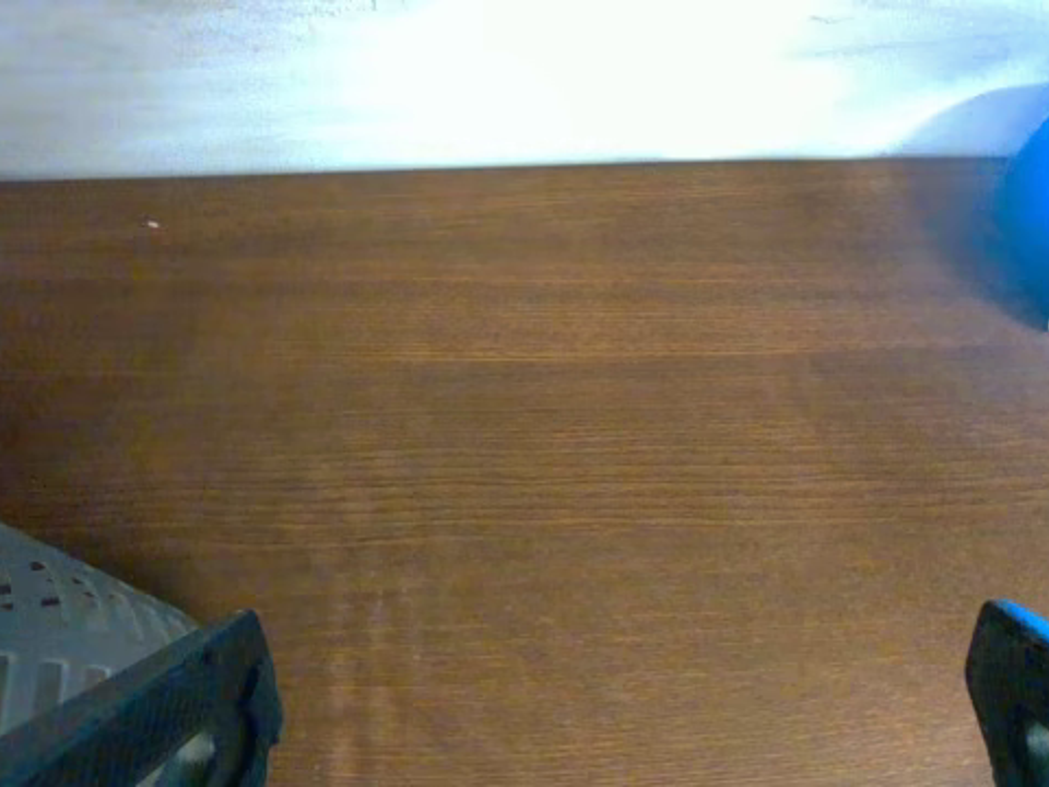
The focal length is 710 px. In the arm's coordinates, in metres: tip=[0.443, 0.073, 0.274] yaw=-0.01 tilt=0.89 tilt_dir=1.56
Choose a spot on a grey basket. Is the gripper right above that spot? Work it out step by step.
Grey basket: at (38, 624)
Going straight down, the gripper lands at: (616, 704)
Gap right in the picture ~ -0.179 m
Gap up in the picture ~ 0.016 m
Picture right, in the arm's axes = (cos(yaw), sin(yaw)) = (cos(-0.01), sin(-0.01)) = (1.000, -0.010)
Picture up, in the arm's axes = (-sin(yaw), cos(yaw)) = (0.010, 1.000)
Move = gap right * picture right + gap up * picture up = -0.179 * (1.000, -0.010) + 0.016 * (0.010, 1.000) = (-0.179, 0.018) m
Goal = tip + move = (0.443, 0.073) + (-0.179, 0.018) = (0.264, 0.091) m
Length of the move = sqrt((-0.179)**2 + 0.018**2) = 0.180 m
Lined up (within 0.02 m)? 0.180 >= 0.02, so no
